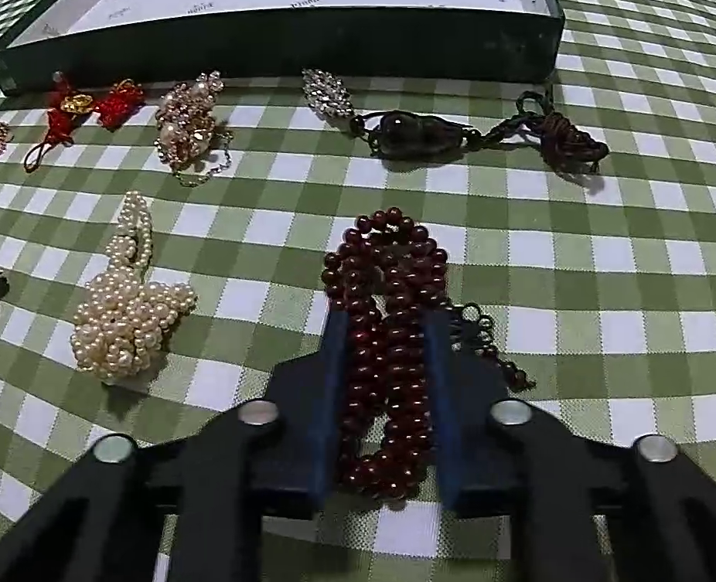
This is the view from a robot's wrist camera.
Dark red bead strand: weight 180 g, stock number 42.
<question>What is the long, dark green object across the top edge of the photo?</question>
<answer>It is a shallow box or tray with a light-coloured inside.</answer>
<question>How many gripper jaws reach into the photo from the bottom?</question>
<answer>Two jaws</answer>
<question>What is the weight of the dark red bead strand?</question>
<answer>The dark red bead strand weighs 180 g.</answer>
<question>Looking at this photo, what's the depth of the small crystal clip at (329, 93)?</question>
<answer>182 mm.</answer>
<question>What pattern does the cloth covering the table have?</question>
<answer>The cloth has a green and white checked pattern.</answer>
